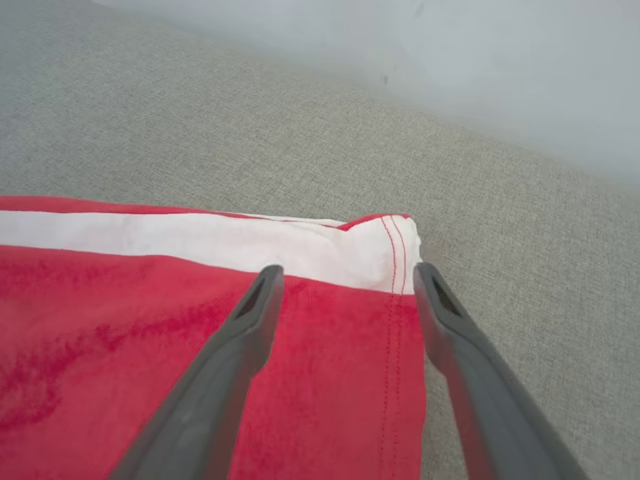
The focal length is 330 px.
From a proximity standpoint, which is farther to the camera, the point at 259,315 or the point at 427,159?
the point at 427,159

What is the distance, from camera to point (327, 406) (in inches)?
5.71

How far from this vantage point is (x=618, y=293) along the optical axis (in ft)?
0.541

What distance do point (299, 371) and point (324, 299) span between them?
38 millimetres

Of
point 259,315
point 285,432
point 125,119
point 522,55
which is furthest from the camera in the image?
point 522,55

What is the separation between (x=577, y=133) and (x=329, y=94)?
0.944 feet

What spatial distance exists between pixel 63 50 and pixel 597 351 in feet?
1.579

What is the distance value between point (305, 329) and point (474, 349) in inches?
4.17

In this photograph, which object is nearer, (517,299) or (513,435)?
(513,435)

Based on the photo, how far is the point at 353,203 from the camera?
0.690ft

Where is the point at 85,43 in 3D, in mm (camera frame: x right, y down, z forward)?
(-219, -184, 336)

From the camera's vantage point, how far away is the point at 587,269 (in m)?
0.174

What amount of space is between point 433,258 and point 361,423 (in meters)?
0.097

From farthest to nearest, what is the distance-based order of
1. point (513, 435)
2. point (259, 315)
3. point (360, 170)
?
point (360, 170) > point (259, 315) > point (513, 435)

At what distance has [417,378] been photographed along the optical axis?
0.150 meters

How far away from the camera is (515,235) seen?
0.190 metres

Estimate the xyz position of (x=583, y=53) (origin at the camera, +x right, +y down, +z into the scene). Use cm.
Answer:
(24.7, -17.8, 28.5)

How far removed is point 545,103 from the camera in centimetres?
33.7

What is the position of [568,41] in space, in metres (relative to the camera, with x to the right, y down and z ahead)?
(0.232, -0.188, 0.286)

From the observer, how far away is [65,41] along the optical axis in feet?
1.117

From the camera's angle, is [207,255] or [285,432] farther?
[207,255]

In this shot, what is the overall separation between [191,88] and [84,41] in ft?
0.475

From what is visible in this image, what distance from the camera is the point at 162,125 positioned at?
0.855ft
